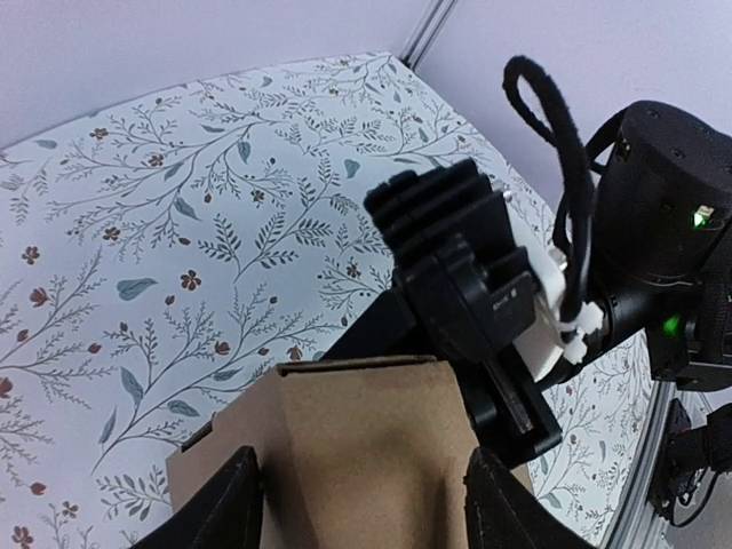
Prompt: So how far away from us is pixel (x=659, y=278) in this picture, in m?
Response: 0.125m.

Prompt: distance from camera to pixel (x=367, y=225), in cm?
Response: 38.6cm.

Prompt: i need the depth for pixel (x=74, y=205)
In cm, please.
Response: 27.1cm.

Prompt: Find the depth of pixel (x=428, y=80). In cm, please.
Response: 66.8cm.

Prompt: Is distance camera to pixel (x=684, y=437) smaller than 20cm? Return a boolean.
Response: False

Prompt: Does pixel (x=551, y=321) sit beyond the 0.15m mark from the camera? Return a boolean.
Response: False

